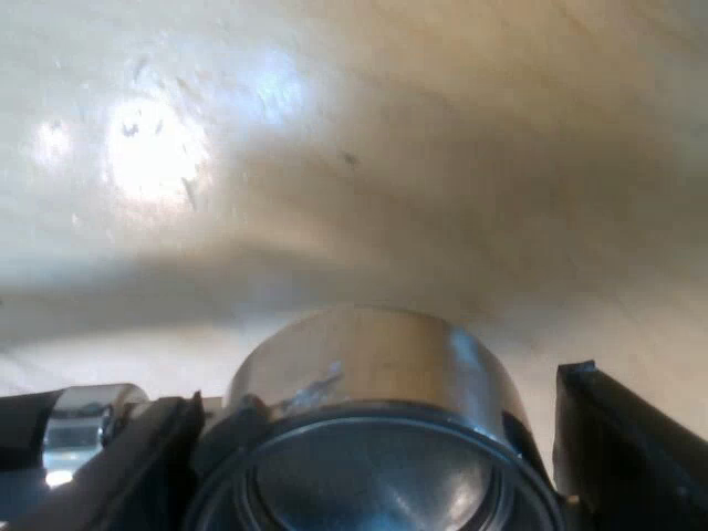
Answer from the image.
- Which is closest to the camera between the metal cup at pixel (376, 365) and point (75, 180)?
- Of the two, the metal cup at pixel (376, 365) and point (75, 180), the one nearest the camera is the metal cup at pixel (376, 365).
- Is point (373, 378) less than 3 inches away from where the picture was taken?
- Nope.
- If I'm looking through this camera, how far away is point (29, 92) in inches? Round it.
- Seen from the camera, point (29, 92) lies at a depth of 6 inches.
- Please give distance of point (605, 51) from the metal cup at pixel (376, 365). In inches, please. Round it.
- Taking depth into account, point (605, 51) and the metal cup at pixel (376, 365) are 4 inches apart.
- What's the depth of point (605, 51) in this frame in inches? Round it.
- By my estimate, point (605, 51) is 6 inches from the camera.
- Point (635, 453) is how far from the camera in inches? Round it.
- The z-distance from the camera to point (635, 453) is 3 inches.
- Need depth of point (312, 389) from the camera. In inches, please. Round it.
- Seen from the camera, point (312, 389) lies at a depth of 4 inches.
